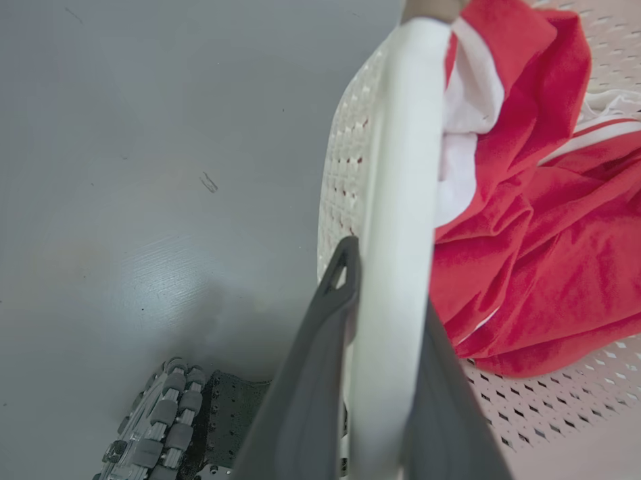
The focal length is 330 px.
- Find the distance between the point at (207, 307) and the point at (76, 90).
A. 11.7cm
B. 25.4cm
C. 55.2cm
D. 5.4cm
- B
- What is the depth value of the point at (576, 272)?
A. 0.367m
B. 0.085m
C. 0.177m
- C
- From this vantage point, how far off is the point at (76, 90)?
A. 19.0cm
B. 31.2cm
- B
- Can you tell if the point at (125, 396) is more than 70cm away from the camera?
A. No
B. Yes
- A
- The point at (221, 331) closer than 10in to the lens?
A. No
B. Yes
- A
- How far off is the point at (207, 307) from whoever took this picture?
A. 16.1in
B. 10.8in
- A
